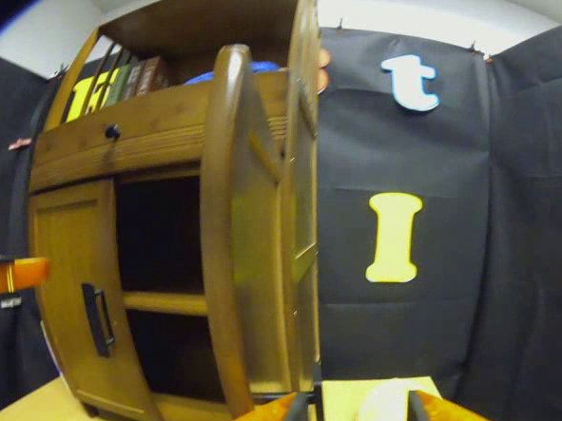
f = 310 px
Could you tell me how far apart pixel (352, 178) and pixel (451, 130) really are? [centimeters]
Approximately 43.3 centimeters.
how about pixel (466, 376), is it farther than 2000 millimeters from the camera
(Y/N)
N.
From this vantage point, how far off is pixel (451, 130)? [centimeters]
Approximately 95.2 centimeters.
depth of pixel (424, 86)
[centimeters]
Approximately 97.9 centimeters.
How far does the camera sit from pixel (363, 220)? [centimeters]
Approximately 94.9 centimeters.
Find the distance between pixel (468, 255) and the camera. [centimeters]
Approximately 91.5 centimeters.
